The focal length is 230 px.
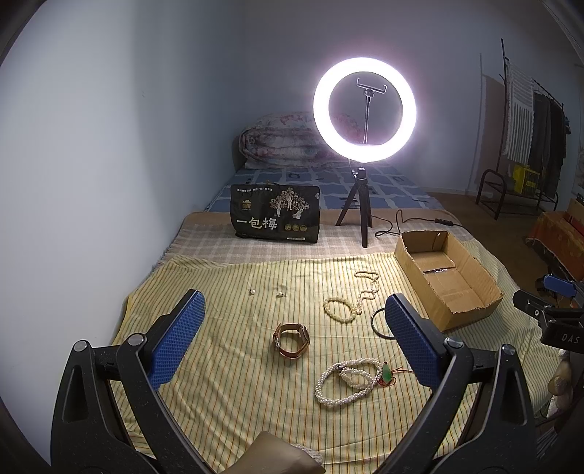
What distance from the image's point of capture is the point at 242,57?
3.876 feet

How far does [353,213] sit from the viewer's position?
73.5 cm

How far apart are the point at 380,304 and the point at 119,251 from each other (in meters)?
0.54

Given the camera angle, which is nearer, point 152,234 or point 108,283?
point 108,283

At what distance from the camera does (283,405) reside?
0.24 m

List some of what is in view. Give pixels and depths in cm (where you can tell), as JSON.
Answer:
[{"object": "pearl necklace", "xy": [345, 383]}, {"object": "pendant", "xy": [386, 372], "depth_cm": 26.9}]

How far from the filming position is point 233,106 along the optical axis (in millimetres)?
1129

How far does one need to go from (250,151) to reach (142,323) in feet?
3.53

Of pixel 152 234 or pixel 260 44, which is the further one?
pixel 260 44

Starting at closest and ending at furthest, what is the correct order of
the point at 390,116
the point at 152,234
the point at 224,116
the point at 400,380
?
the point at 400,380, the point at 390,116, the point at 152,234, the point at 224,116

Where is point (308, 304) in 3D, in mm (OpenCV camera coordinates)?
(31, 140, 406)

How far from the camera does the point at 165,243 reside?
55.8cm

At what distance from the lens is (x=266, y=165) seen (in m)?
1.26

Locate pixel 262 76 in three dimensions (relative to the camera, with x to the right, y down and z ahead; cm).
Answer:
(-22.0, -113.0, 136.6)

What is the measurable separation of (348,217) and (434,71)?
1776mm

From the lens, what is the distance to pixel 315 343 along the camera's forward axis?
0.33 metres

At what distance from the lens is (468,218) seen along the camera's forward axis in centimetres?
139.9

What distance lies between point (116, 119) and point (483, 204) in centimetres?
259.7
